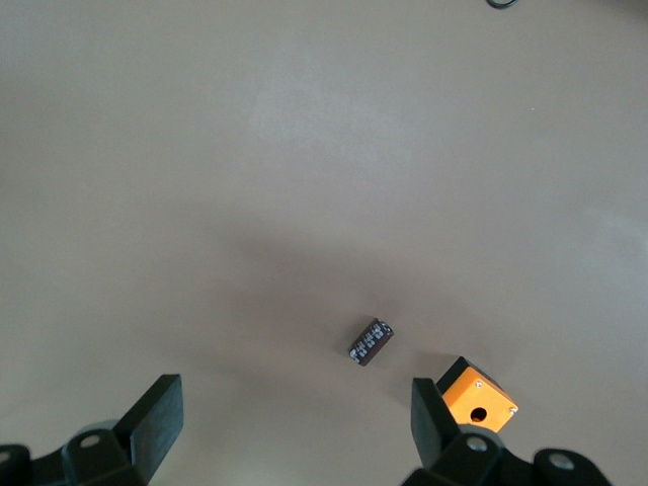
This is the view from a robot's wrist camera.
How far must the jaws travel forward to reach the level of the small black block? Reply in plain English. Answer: 34.1 centimetres more.
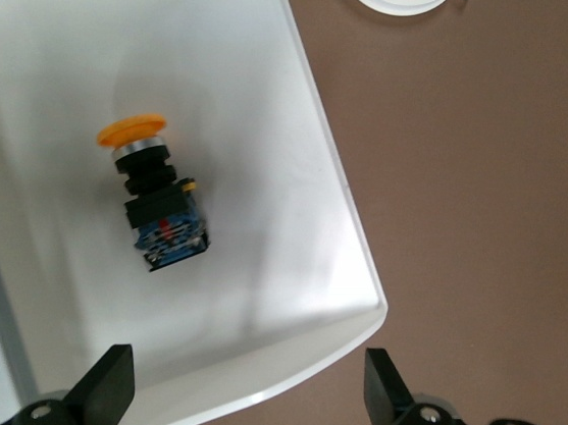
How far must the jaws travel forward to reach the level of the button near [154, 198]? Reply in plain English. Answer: 5.3 centimetres more.
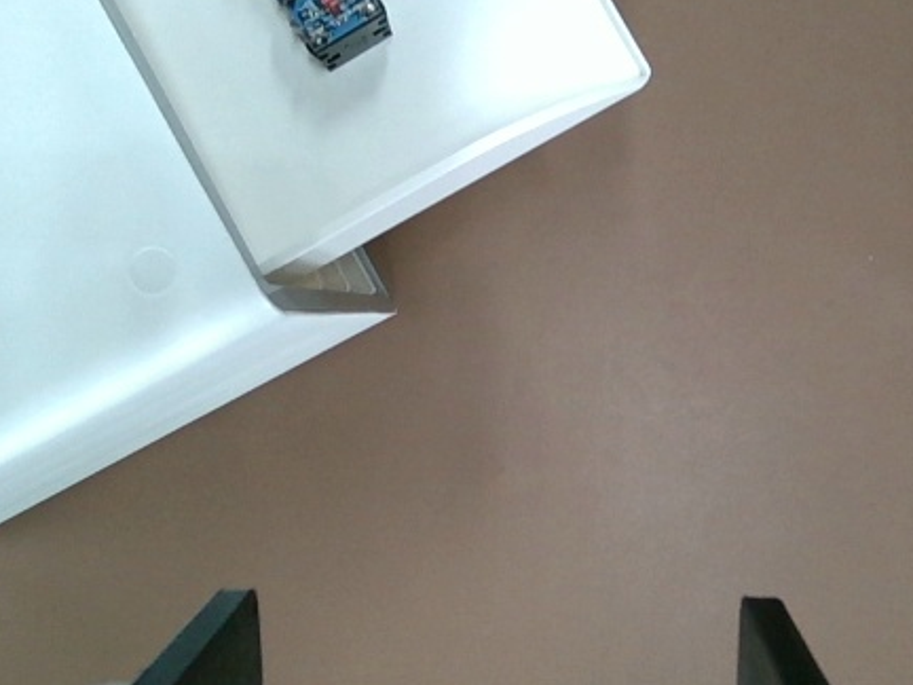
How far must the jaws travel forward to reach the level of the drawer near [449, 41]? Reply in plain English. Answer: 21.0 centimetres more.
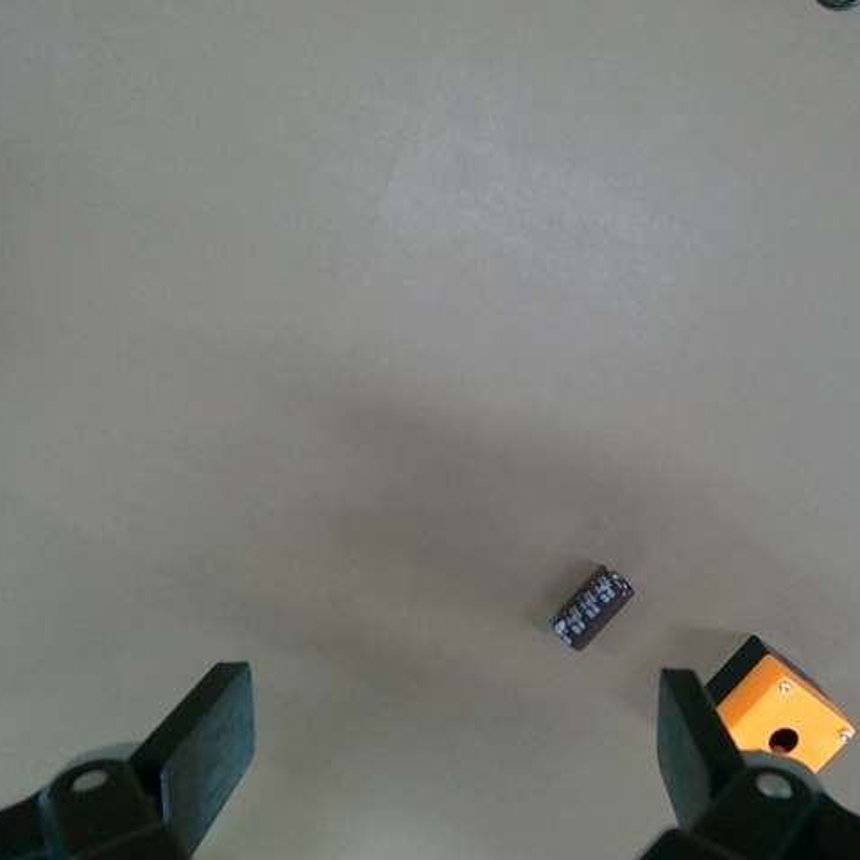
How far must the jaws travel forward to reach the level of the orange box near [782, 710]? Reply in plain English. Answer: 30.4 centimetres more.
